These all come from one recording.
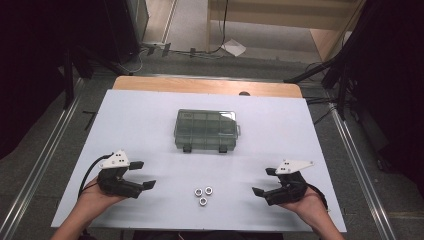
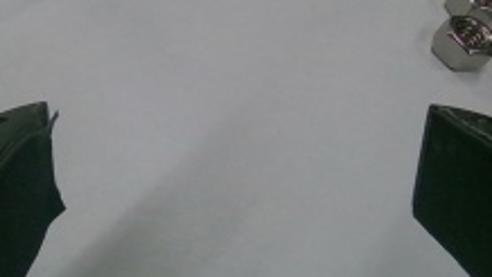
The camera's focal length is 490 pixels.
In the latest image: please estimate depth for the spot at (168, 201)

150 mm

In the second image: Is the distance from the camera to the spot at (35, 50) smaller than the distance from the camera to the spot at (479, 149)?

no

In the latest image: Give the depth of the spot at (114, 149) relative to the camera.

153 mm

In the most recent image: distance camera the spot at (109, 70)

167 mm

